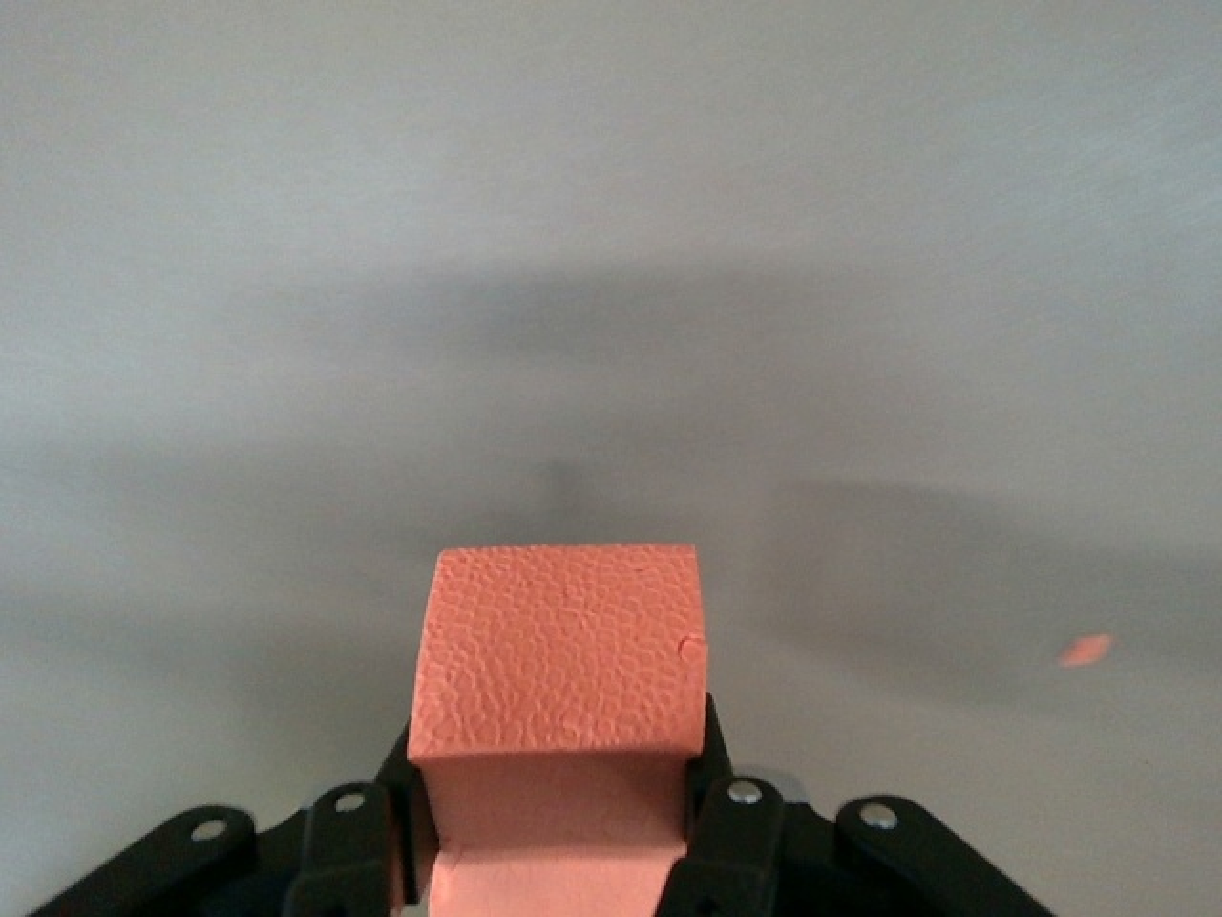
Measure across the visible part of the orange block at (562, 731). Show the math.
Physical span ≈ 4.9 cm
Edge pixels: (411, 731), (701, 731)
Span in pixels = 701 - 411 = 290 px
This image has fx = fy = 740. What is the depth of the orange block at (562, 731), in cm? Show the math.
Distance from the camera = focal length × physical span / span in pixels = 740 × 4.9 / 290 = 12.5 cm
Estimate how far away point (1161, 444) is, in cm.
23.2
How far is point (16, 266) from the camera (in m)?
0.383
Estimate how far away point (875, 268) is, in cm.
24.8
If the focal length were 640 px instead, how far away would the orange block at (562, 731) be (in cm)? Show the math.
Distance from the camera = focal length × physical span / span in pixels = 640 × 4.9 / 290 = 10.8 cm
